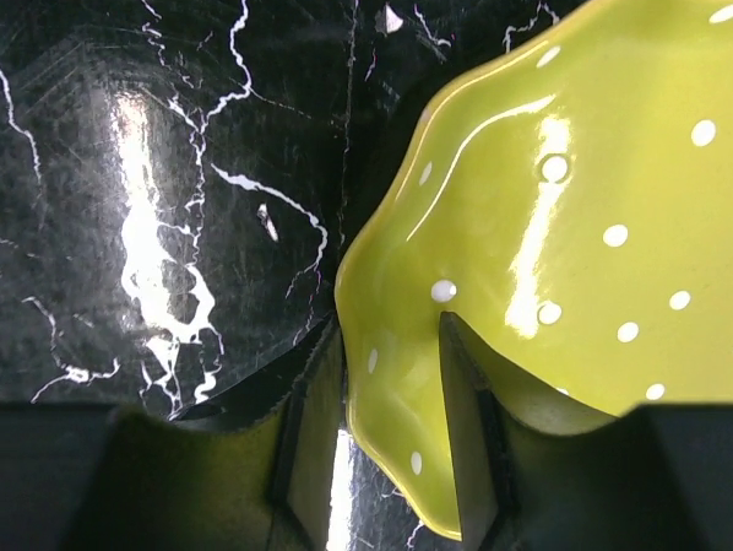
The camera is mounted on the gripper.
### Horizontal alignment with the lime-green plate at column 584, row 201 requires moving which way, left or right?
Looks like right.

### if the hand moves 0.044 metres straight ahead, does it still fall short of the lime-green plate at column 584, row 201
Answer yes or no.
No.

